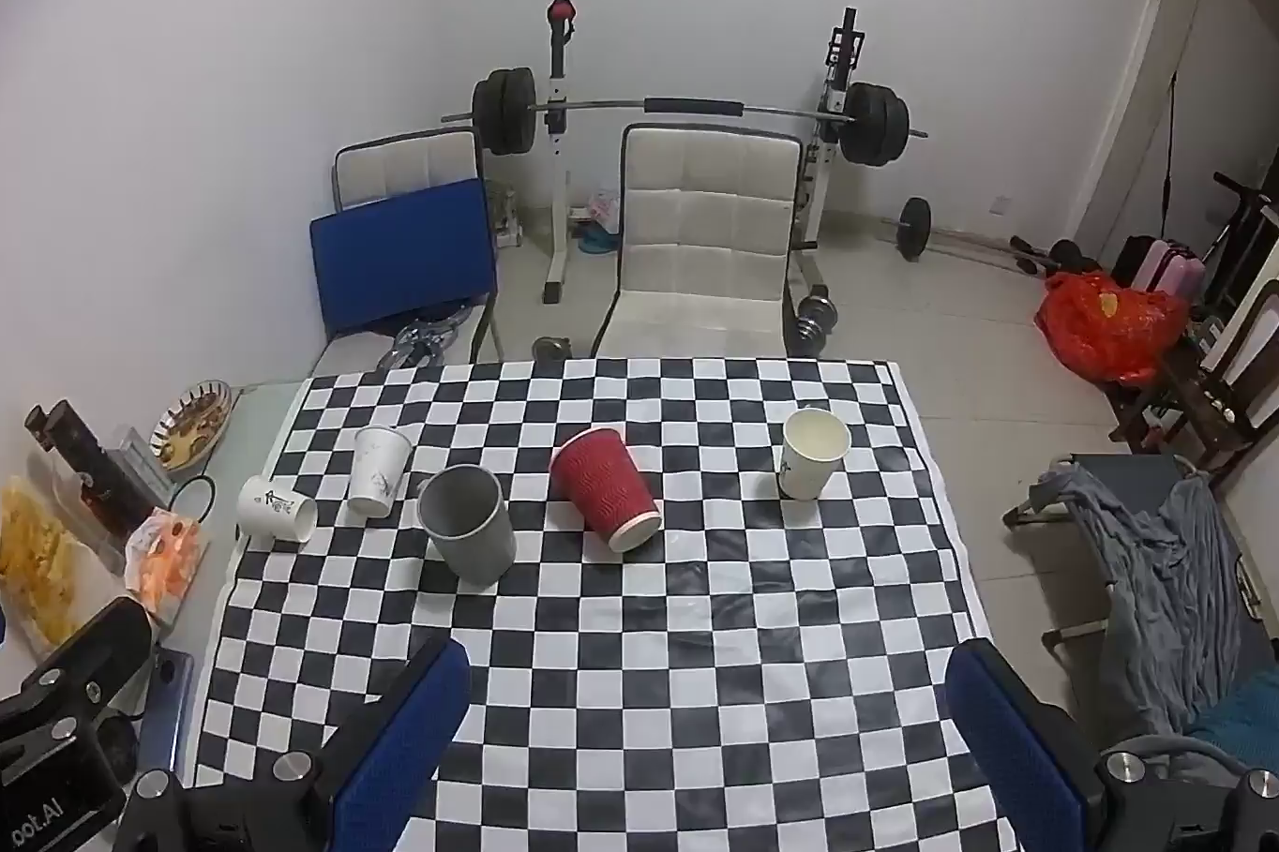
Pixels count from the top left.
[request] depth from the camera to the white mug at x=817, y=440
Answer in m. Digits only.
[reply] 0.629
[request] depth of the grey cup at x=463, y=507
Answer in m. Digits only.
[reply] 0.568
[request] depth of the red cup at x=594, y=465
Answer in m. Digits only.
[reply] 0.591
